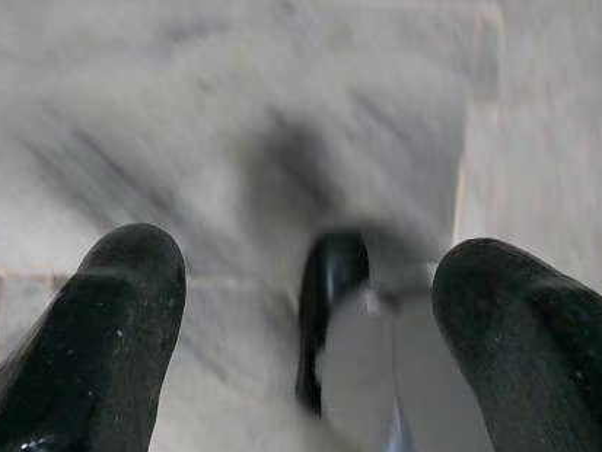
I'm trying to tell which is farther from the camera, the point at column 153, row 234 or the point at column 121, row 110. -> the point at column 121, row 110
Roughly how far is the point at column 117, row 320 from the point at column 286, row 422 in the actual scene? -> 59.4 centimeters
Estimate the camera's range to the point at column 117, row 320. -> 6.8 centimeters
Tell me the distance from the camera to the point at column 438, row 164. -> 63.8 centimeters
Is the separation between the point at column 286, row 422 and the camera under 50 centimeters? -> no
